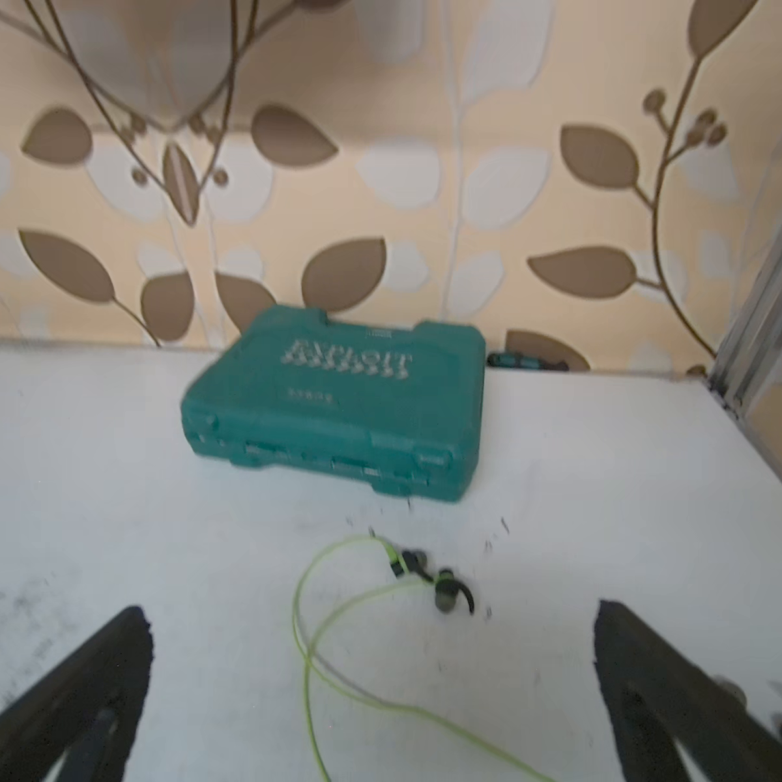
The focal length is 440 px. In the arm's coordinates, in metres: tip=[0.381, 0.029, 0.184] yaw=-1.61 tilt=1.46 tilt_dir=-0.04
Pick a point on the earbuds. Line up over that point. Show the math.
Earbuds: at (432, 586)
Going straight down, the gripper lands: below the picture
Offset right in the picture ≈ 0.038 m
Offset up in the picture ≈ 0.123 m
Picture right, in the arm's axes = (cos(yaw), sin(yaw)) = (cos(-1.61), sin(-1.61)) = (-0.039, -0.999)
Picture up, in the arm's axes = (-sin(yaw), cos(yaw)) = (0.999, -0.039)
Move = offset right × picture right + offset up × picture up = 0.038 × (-0.039, -0.999) + 0.123 × (0.999, -0.039) = (0.121, -0.043) m
Goal = tip + move = (0.381, 0.029) + (0.121, -0.043) = (0.502, -0.014) m
Distance to move = √(0.121² + (-0.043)²) = 0.128 m
Lined up before moving (within 0.02 m)? 0.128 ≥ 0.02, so no
